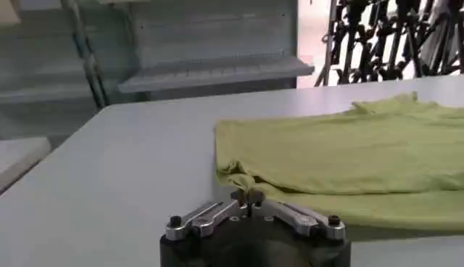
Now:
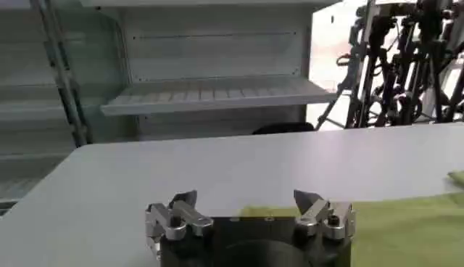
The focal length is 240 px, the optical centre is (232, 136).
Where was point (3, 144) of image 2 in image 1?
[43, 123]
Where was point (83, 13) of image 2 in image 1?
[100, 9]
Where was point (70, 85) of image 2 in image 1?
[95, 70]
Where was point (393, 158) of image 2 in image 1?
[318, 103]
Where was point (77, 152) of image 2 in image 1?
[107, 109]
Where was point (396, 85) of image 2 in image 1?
[374, 58]
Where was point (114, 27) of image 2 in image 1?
[125, 19]
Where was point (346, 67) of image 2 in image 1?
[332, 44]
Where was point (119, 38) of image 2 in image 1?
[130, 28]
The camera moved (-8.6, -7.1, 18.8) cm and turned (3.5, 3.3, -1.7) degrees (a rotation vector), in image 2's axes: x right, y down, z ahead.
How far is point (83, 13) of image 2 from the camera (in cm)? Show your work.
Same point in image 1: (100, 9)
Lens distortion: small
Without the rotation = (100, 9) rotated by (-3.5, -3.3, 1.7) degrees = (90, 19)
Disparity in x = 90 - 83 = 7 px, too small to triangulate
Depth by eye ≈ 81.5 cm
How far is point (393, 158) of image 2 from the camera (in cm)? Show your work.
Same point in image 1: (318, 103)
Lens distortion: small
Without the rotation = (318, 103) rotated by (-3.5, -3.3, 1.7) degrees = (303, 121)
Disparity in x = 303 - 393 = -90 px
Pixels from centre = 303 - 232 = 71 px
Depth = (focal length · move right - pixels from centre · move ahead) / disparity = (240 · (-8.6) - 71 · 18.8) / (-90) = (-2064 - 1334.8) / (-90) = -3398.8 / (-90) = 37.8 cm
